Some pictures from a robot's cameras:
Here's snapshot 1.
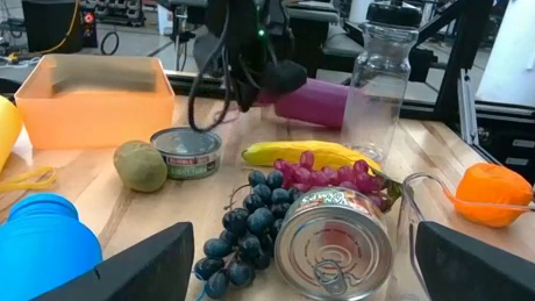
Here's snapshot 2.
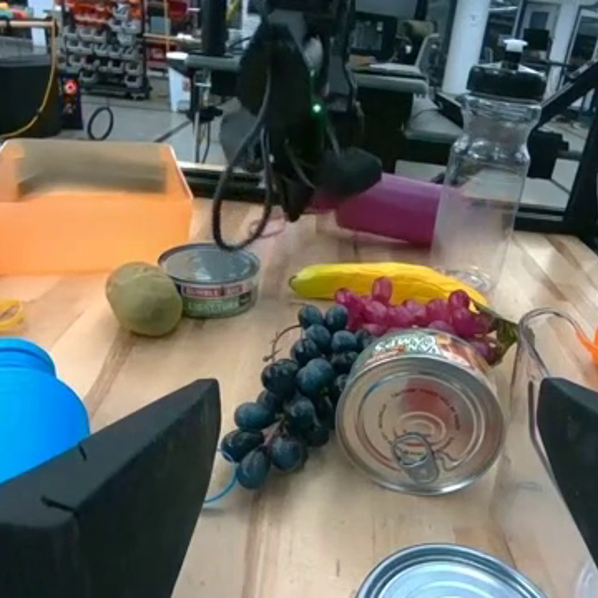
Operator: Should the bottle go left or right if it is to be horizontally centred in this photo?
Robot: Left
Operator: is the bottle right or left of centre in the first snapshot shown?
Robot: Right
